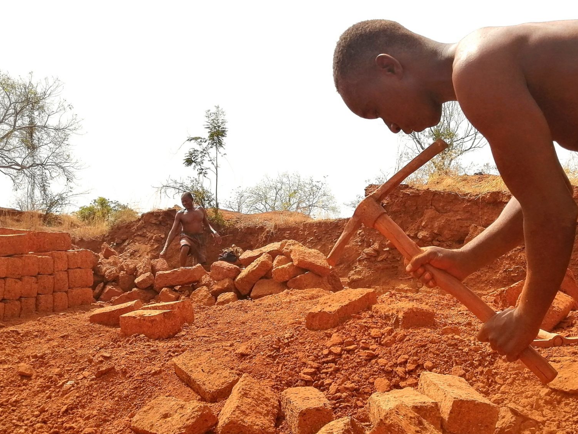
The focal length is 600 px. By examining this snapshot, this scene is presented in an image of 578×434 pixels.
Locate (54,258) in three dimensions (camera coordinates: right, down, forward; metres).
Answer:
(-2.89, 0.52, 7.63)

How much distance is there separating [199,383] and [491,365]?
1.64 metres

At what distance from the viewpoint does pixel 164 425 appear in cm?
300

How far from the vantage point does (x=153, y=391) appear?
3.60 m

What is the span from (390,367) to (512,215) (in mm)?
1546

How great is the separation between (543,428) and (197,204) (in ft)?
43.9

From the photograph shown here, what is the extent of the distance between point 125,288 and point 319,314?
19.7 ft

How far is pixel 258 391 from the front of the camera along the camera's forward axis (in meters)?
3.14

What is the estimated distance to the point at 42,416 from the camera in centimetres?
360

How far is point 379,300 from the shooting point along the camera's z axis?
16.1 ft

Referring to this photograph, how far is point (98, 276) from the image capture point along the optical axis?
32.0 feet

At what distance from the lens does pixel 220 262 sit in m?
8.38

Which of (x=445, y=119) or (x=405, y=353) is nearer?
(x=405, y=353)

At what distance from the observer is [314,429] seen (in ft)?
9.24

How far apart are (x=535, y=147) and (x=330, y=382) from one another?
2.13 m

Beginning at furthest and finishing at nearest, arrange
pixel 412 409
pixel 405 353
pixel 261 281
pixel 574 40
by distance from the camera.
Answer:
pixel 261 281 → pixel 405 353 → pixel 412 409 → pixel 574 40

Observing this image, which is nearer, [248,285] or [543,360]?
[543,360]

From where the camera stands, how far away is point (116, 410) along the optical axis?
3.49 meters

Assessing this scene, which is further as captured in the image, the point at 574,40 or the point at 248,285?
the point at 248,285

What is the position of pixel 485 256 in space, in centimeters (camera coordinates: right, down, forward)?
(69, 14, 205)

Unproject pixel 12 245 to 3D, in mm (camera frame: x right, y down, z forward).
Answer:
(-3216, 338, 7254)

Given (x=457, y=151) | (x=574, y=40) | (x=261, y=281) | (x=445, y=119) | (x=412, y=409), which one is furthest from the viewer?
(x=445, y=119)

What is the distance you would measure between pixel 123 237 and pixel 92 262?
5.80 metres
